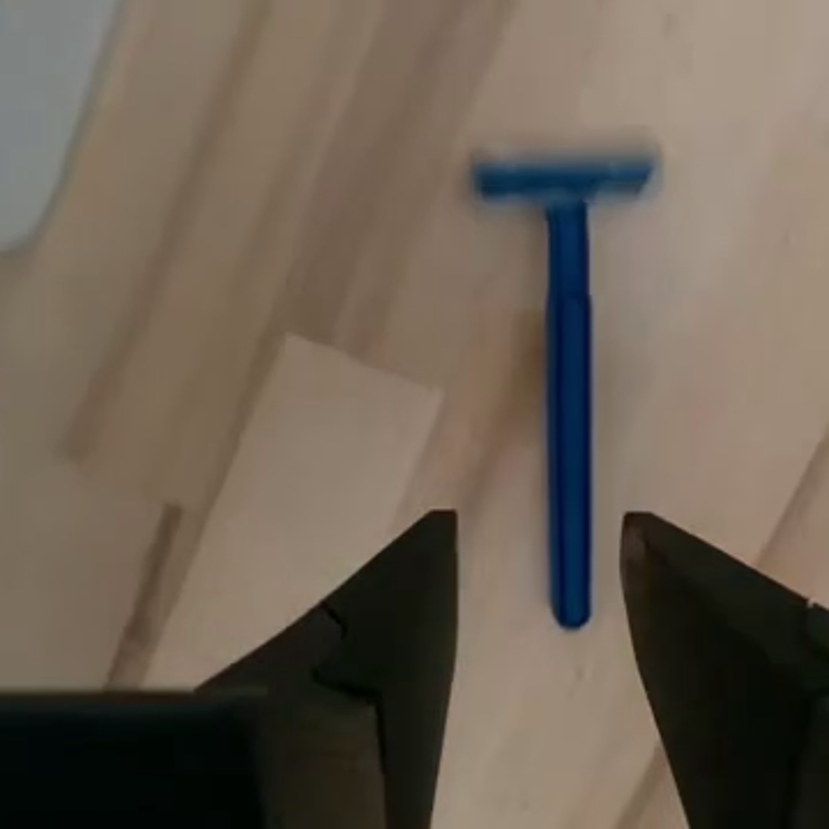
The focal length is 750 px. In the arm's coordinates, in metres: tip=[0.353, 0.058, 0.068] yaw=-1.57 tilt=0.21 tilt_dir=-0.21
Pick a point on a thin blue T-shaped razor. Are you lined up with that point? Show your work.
Thin blue T-shaped razor: at (558, 183)
Going straight down, the gripper lands at: (504, 454)
Error right in the picture ≈ 0.011 m
Error up in the picture ≈ 0.063 m
Picture right, in the arm's axes = (cos(yaw), sin(yaw)) = (cos(-1.57), sin(-1.57)) = (0.001, -1.000)
Picture up, in the arm's axes = (-sin(yaw), cos(yaw)) = (1.000, 0.001)
Move = error right * picture right + error up * picture up = 0.011 * (0.001, -1.000) + 0.063 * (1.000, 0.001) = (0.063, -0.011) m
Goal = tip + move = (0.353, 0.058) + (0.063, -0.011) = (0.416, 0.047) m
Length of the move = sqrt(0.063^2 + (-0.011)^2) = 0.064 m
Lined up (within 0.02 m)? 0.064 >= 0.02, so no
